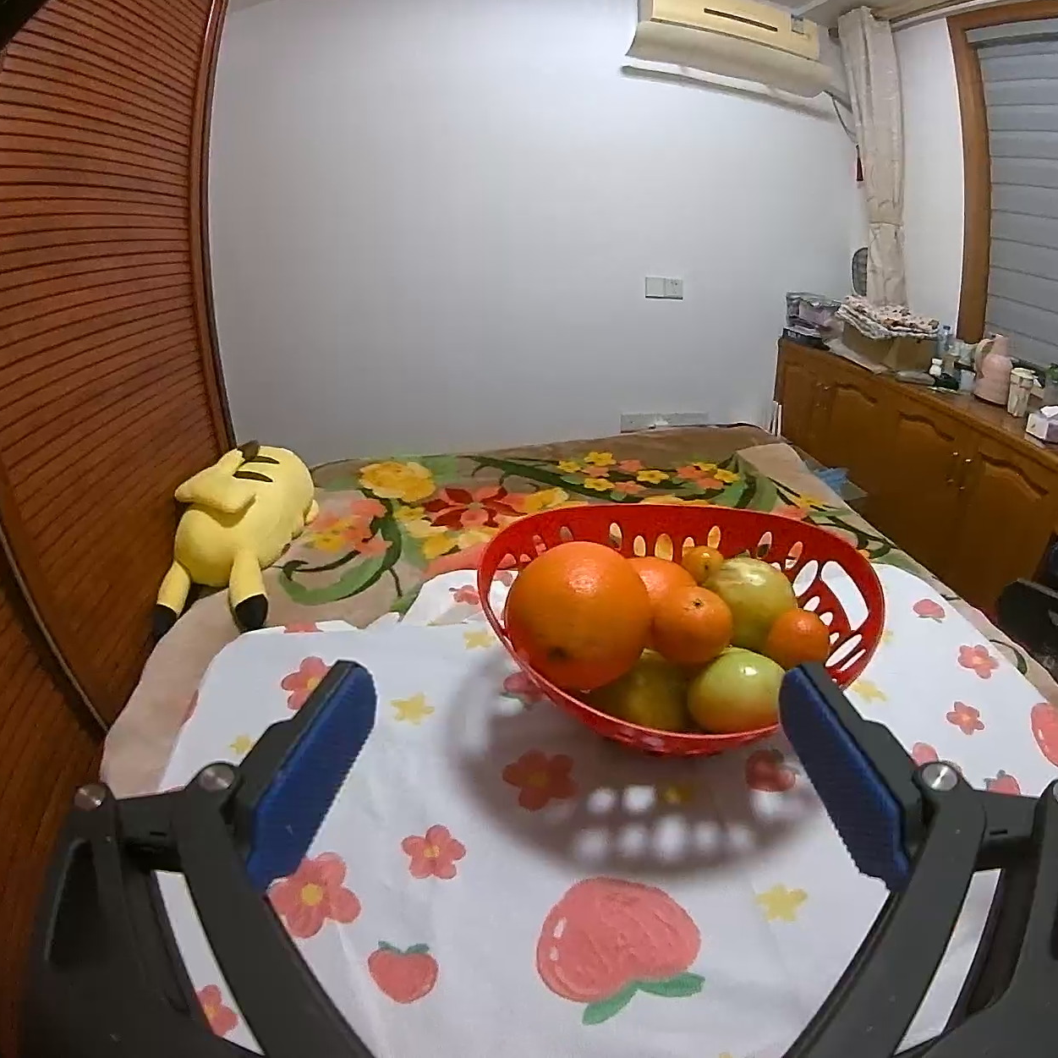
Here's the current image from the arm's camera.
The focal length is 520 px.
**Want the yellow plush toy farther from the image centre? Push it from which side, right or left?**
Right.

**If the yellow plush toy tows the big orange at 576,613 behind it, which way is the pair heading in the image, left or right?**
Left.

